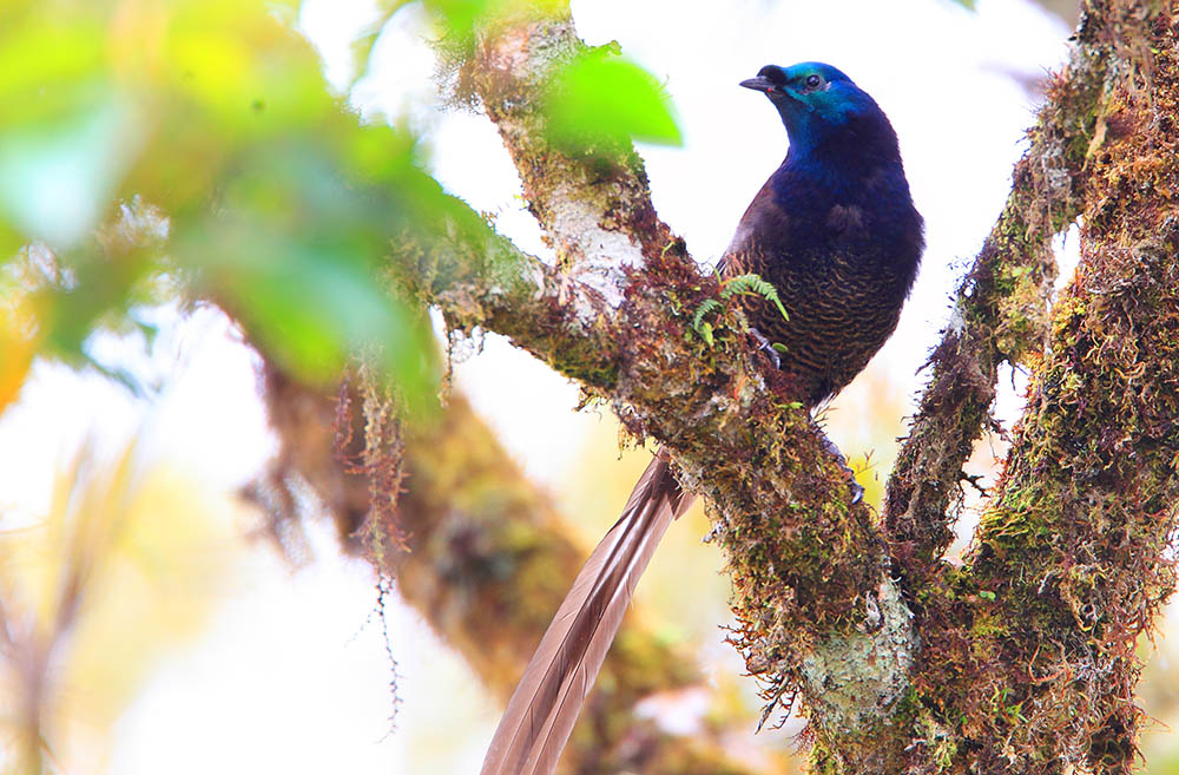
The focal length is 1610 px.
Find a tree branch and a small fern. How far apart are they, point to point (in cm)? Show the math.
Tree branch: pixel (992, 319), depth ~ 108.9 cm
Small fern: pixel (728, 294), depth ~ 98.0 cm
Gap across the image ~ 18.9 cm
Depth gap = 108.9 - 98.0 = 10.9 cm
Straight-line distance = sqrt(gap across the image**2 + depth gap**2) = sqrt(18.9**2 + 10.9**2) = 21.8 cm
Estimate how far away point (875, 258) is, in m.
1.287
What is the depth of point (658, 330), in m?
0.935
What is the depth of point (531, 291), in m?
0.892
